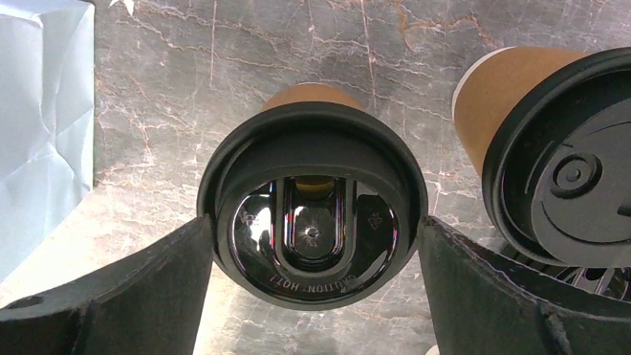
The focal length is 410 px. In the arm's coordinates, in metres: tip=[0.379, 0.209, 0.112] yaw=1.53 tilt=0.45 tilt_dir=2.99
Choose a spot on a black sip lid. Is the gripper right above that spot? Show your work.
Black sip lid: at (603, 176)
Going straight down, the gripper lands at: (314, 224)
Offset right in the image ≈ 0.100 m
Offset up in the image ≈ 0.019 m
Image right, in the arm's axes = (cos(yaw), sin(yaw)) = (cos(1.53), sin(1.53)) = (0.041, 0.999)
Image up, in the arm's axes = (-sin(yaw), cos(yaw)) = (-0.999, 0.041)
Move = offset right * image right + offset up * image up = 0.100 * (0.041, 0.999) + 0.019 * (-0.999, 0.041) = (-0.015, 0.101) m
New position = tip + move = (0.379, 0.209) + (-0.015, 0.101) = (0.364, 0.310) m
Distance to move = sqrt((-0.015)^2 + 0.101^2) = 0.102 m
Lined up (within 0.02 m)? 0.102 >= 0.02, so no
